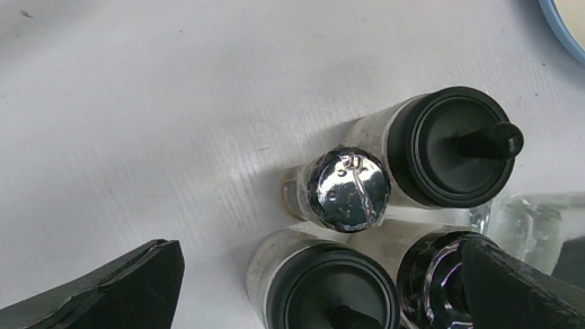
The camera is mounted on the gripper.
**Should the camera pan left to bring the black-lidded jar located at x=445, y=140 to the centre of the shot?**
no

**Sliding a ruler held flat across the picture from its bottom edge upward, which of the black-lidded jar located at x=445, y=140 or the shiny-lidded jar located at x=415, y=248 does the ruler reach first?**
the shiny-lidded jar

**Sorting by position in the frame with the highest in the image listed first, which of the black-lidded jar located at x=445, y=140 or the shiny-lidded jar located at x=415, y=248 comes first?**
the black-lidded jar

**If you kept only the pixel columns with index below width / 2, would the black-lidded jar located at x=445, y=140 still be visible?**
no

